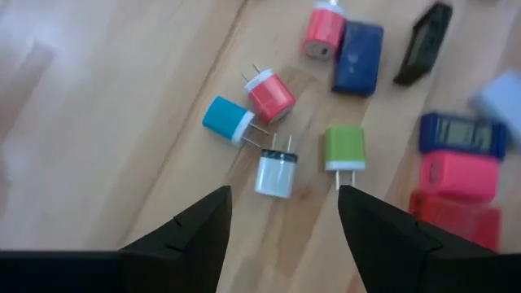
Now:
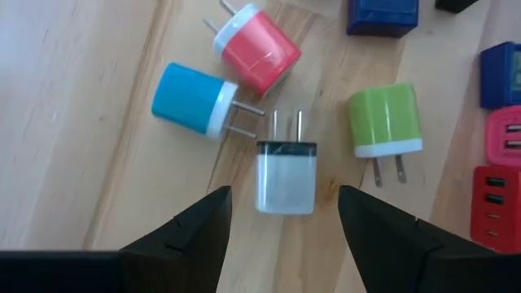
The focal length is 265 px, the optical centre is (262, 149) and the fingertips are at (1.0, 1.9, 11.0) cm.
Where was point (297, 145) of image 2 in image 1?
[285, 154]
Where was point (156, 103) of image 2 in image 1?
[206, 118]
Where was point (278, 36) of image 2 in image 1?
[283, 89]
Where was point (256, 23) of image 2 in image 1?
[270, 80]
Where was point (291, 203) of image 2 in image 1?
[277, 189]
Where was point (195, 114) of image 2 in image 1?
[227, 127]
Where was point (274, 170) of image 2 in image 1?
[269, 167]
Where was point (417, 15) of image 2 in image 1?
[373, 86]
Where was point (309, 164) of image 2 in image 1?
[291, 167]
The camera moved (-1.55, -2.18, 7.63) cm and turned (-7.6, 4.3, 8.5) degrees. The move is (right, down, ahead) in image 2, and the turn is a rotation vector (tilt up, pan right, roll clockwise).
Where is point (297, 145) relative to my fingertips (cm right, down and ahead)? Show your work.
Same point in image 1: (285, 154)
Lens distortion: small
With the camera's turn undone = (285, 154) rotated by (7.6, -4.3, -8.5) degrees = (263, 117)
Disparity in x = 263 - 297 = -34 px
Pixels from centre = 263 - 262 = 1 px
Depth = (focal length * move right - pixels from centre * move ahead) / disparity = (265 * (-1.55) - 1 * 7.63) / (-34) = (-410.75 - 7.63) / (-34) = -418.38 / (-34) = 12.3 cm
Right of the camera = (x - centre x) * depth / focal length = (297 - 262) * 12.3 / 265 = 1.6 cm
Down from the camera = (y - centre y) * depth / focal length = (145 - 149) * 12.3 / 265 = -0.2 cm
From the fingertips = (right, down, depth) - fingertips = (1.6, -0.2, 12.3) - (1.0, 1.9, 11.0) = (0.6, -2.1, 1.3) cm
Between the fingers? no
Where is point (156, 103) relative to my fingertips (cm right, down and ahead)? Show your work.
Same point in image 1: (206, 118)
Lens distortion: small
With the camera's turn undone = (206, 118) rotated by (7.6, -4.3, -8.5) degrees = (176, 91)
Disparity in x = 176 - 156 = 20 px
Pixels from centre = 176 - 262 = -86 px
Depth = (focal length * move right - pixels from centre * move ahead) / disparity = (265 * (-1.55) - (-86) * 7.63) / 20 = (-410.75 - (-656.18)) / 20 = 245.43 / 20 = 12.3 cm
Right of the camera = (x - centre x) * depth / focal length = (156 - 262) * 12.3 / 265 = -4.9 cm
Down from the camera = (y - centre y) * depth / focal length = (103 - 149) * 12.3 / 265 = -2.1 cm
From the fingertips = (right, down, depth) - fingertips = (-4.9, -2.1, 12.3) - (1.0, 1.9, 11.0) = (-5.9, -4.0, 1.3) cm
Between the fingers? no
